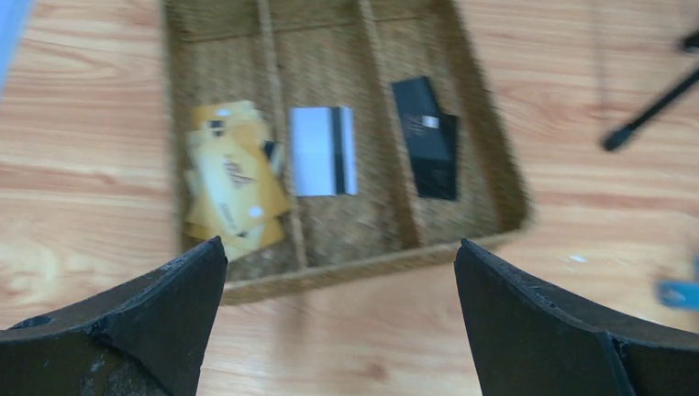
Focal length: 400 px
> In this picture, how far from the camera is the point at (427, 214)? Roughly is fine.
approx. 338 mm
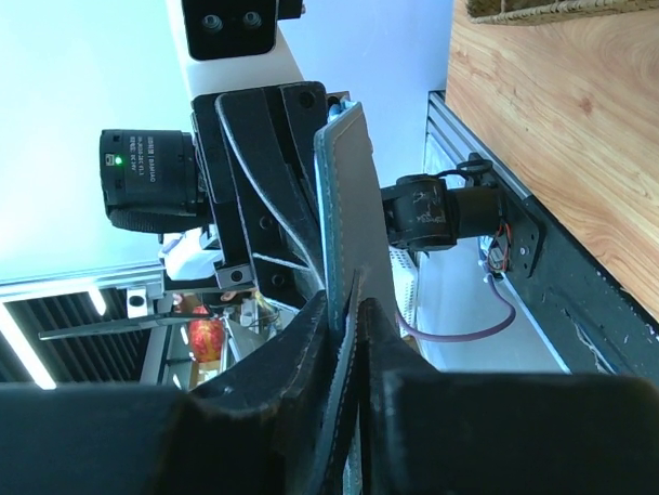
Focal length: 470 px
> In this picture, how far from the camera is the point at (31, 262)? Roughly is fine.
approx. 885 mm
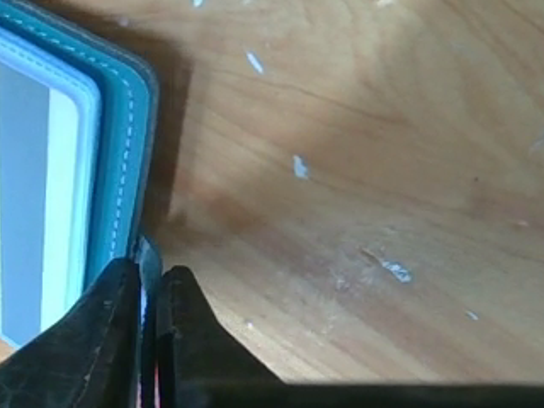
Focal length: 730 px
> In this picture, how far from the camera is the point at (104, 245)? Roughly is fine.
approx. 143 mm
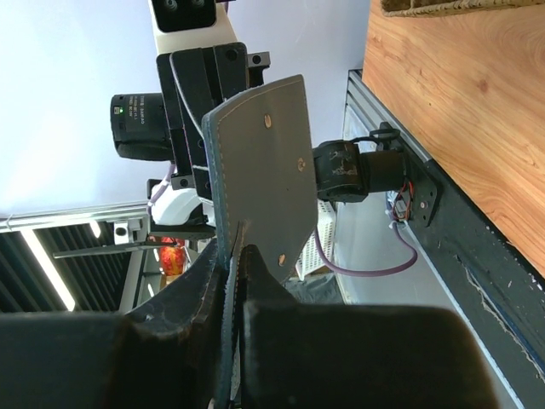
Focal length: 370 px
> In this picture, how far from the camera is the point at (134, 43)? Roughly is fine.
approx. 680 mm
